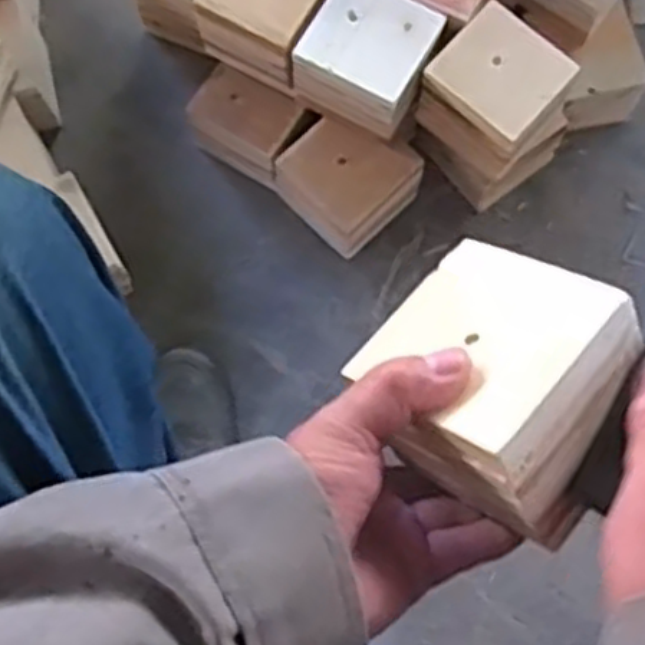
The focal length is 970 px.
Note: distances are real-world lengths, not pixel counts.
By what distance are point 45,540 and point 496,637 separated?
0.536 m

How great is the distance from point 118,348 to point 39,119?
0.547m

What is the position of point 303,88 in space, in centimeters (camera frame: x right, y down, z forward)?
(-1.5, -19.7, 81.7)

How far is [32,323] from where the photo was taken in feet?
1.289

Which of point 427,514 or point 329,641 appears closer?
point 329,641

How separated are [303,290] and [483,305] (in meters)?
0.435

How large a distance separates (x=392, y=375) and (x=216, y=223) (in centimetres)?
53.6

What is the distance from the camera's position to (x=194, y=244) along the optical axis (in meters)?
0.897

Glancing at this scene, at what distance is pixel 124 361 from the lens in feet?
1.433

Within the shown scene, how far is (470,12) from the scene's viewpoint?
0.786m

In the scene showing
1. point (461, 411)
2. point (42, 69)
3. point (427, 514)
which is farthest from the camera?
point (42, 69)

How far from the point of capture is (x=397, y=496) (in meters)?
0.449

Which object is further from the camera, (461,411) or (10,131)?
(10,131)

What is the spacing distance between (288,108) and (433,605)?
0.441 metres

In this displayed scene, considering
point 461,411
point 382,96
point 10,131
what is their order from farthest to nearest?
point 10,131 → point 382,96 → point 461,411

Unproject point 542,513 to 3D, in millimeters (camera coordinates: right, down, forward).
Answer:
(91, 79, 399)

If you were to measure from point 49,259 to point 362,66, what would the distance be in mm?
429

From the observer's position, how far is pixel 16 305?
0.389 metres

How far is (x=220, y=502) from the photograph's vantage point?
362mm

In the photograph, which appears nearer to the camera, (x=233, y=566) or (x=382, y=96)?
(x=233, y=566)

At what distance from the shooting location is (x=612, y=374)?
0.403 m

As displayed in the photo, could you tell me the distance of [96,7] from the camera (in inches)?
39.06

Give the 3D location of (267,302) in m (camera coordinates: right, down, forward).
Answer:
(-0.047, -0.018, 0.854)
